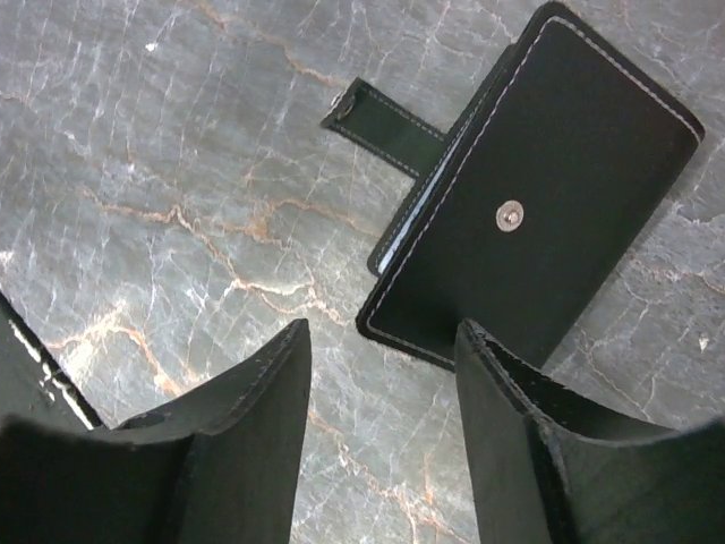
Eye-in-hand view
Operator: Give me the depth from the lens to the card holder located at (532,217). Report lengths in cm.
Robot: 14.3 cm
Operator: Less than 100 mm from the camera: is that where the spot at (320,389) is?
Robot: no
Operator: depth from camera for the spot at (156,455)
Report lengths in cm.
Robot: 5.0 cm
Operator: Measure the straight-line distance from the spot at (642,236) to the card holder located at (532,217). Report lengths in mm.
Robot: 56 mm
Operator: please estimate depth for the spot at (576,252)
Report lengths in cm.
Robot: 15.2 cm
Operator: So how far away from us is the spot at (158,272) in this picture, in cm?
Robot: 24.3 cm
